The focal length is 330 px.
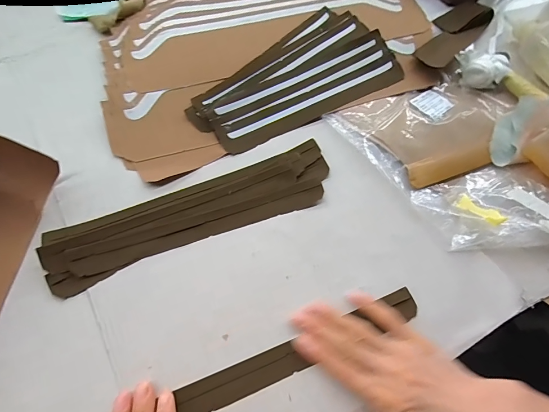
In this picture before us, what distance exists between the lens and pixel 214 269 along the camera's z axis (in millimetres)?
330

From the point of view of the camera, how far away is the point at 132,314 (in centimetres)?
30.7

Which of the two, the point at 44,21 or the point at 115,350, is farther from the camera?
the point at 44,21

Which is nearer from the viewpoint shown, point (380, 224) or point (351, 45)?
point (380, 224)

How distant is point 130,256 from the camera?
13.03 inches

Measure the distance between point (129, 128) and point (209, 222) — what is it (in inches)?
5.92

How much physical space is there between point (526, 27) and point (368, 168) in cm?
34.4

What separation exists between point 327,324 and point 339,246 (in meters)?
0.081

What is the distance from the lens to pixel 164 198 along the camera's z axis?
36.3 cm

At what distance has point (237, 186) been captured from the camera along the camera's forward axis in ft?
1.194

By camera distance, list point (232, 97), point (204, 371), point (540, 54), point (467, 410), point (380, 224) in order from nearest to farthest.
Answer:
1. point (467, 410)
2. point (204, 371)
3. point (380, 224)
4. point (232, 97)
5. point (540, 54)

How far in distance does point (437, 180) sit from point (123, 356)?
1.207ft

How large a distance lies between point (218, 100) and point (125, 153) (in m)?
0.125

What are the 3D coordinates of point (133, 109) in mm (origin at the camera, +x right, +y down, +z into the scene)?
(-166, -114, 393)

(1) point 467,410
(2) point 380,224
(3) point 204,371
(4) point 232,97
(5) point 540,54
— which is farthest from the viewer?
(5) point 540,54

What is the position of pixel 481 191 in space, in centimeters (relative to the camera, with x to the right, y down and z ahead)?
(23.7, -1.6, 37.7)

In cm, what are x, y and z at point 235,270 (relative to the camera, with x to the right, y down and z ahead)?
(-3.9, 6.3, 32.9)

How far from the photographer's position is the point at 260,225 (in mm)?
353

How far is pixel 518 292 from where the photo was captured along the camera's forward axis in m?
0.323

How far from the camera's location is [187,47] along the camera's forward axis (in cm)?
43.2

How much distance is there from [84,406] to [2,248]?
175mm

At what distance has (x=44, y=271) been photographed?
1.015ft

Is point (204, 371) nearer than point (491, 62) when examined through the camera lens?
Yes
